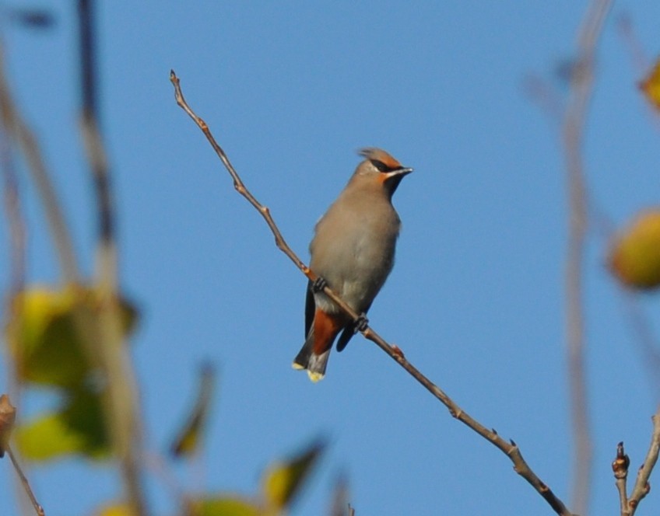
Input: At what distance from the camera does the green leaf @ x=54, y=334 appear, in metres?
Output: 0.991
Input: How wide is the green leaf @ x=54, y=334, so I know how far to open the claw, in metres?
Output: 0.061
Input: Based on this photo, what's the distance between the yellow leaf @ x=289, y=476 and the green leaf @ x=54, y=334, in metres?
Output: 0.162
